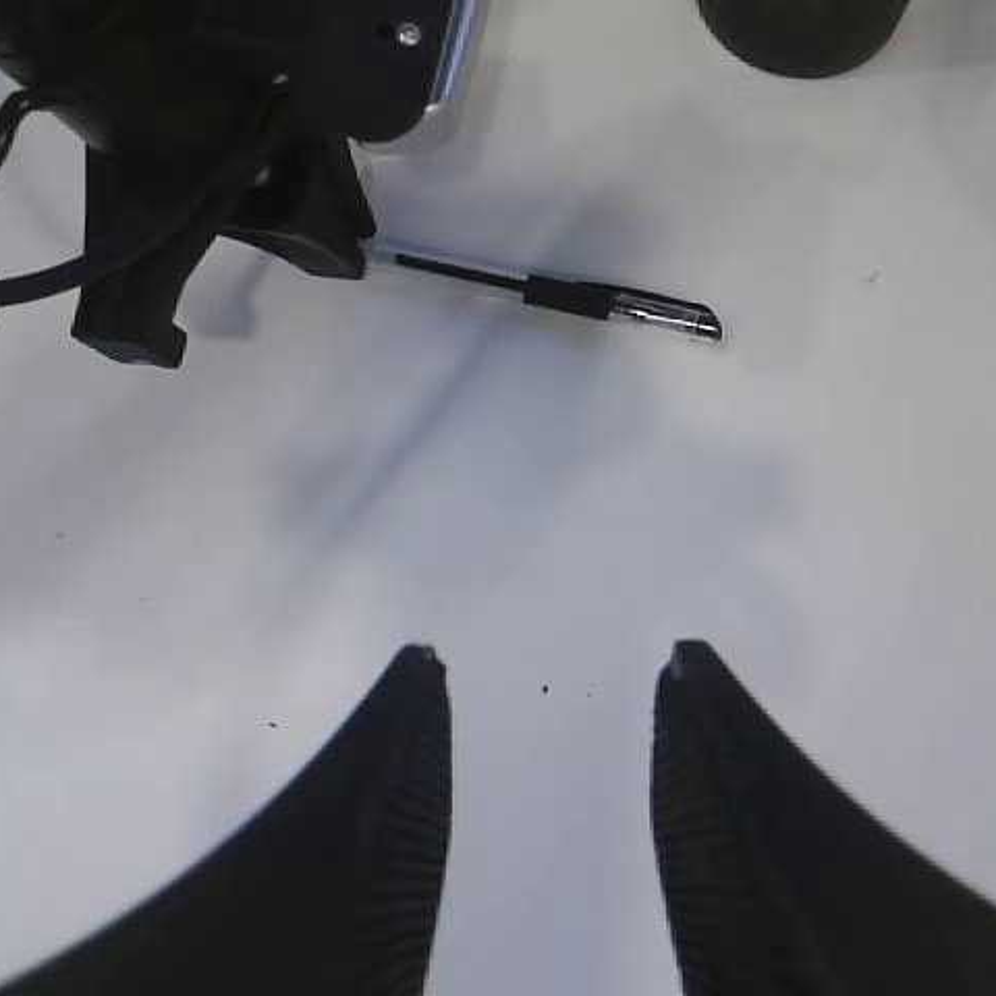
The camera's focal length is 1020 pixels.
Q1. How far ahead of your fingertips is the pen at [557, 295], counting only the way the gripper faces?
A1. 238 millimetres

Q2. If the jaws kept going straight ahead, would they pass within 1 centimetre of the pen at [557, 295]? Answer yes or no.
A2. no

